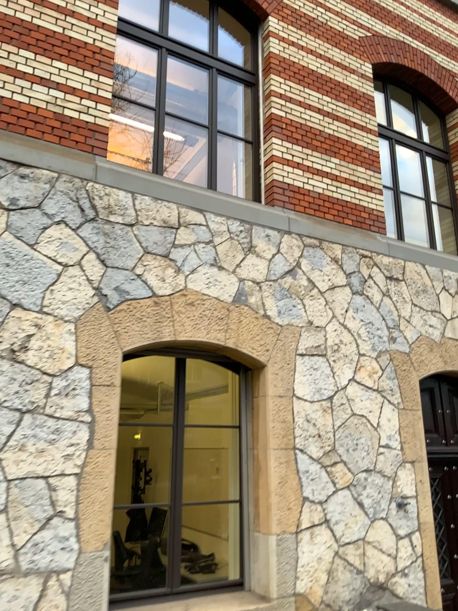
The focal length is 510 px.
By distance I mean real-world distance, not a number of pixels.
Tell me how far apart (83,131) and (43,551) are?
3186mm

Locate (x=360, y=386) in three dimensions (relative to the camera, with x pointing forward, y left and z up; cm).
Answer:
(490, -128, -85)

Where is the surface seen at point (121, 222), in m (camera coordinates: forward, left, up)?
(4.07, 0.86, 0.62)

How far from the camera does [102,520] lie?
344 cm

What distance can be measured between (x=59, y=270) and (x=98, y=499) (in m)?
1.64

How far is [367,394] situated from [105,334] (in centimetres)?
263

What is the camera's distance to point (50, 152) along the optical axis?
157 inches

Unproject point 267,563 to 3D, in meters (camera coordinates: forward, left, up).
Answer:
(3.99, -0.31, -2.09)

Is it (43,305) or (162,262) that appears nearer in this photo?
(43,305)

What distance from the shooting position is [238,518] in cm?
462

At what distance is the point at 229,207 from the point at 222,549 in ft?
10.4

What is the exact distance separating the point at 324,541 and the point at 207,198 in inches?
124

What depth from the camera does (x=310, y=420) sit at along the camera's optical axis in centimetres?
452

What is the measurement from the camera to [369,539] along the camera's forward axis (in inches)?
178

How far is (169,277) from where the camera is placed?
4.22 m

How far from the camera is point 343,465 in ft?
15.0

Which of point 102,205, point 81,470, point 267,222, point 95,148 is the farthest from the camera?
point 267,222

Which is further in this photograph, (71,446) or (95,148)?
(95,148)

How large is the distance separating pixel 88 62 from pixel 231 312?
2.53 metres

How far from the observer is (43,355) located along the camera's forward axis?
3508 mm

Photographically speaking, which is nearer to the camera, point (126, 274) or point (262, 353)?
point (126, 274)

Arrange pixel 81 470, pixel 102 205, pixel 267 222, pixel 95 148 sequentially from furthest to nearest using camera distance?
1. pixel 267 222
2. pixel 95 148
3. pixel 102 205
4. pixel 81 470

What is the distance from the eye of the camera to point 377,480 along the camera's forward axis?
472cm
